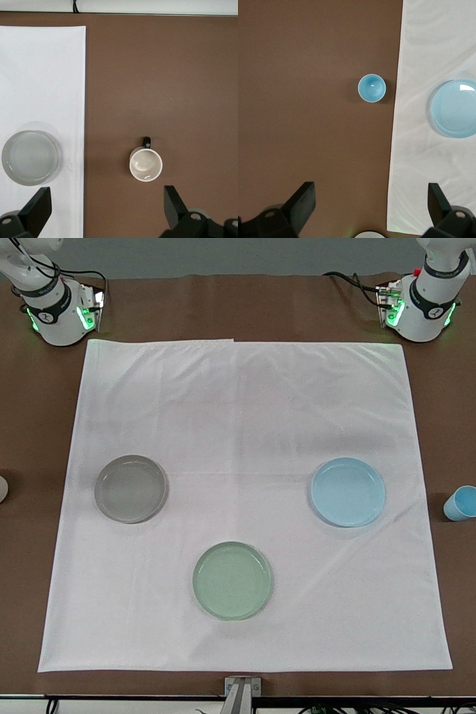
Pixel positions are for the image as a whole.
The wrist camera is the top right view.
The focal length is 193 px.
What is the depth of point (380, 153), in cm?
64.5
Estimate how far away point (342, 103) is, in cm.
62.3
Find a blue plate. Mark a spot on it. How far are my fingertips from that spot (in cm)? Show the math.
Where the fingertips would meet: pixel (371, 193), depth ≈ 16.4 cm
Blue plate: pixel (460, 107), depth ≈ 60.7 cm
Forward = object depth - fingertip depth = 60.7 - 16.4 = 44.3 cm
Right of the fingertips ≈ 25.4 cm
Down from the fingertips ≈ -10.4 cm
Distance = sqrt(forward^2 + right^2 + down^2) = sqrt(44.3^2 + 25.4^2 + (-10.4)^2) = 52.1 cm
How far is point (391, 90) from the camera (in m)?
0.611
